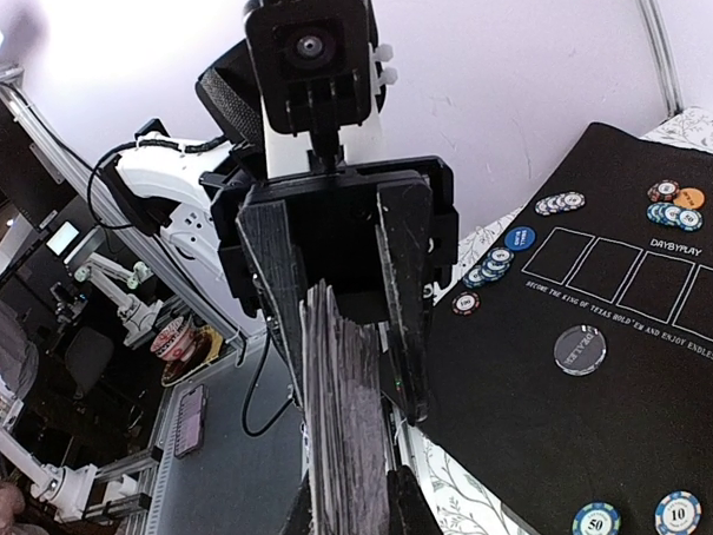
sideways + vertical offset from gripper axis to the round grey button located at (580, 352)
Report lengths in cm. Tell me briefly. You'd move 24.7 cm to the right and 15.4 cm down.
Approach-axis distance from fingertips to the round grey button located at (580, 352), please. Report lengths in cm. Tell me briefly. 25.3 cm more.
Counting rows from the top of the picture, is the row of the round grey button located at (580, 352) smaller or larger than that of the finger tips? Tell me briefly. The row number is smaller for the round grey button located at (580, 352).
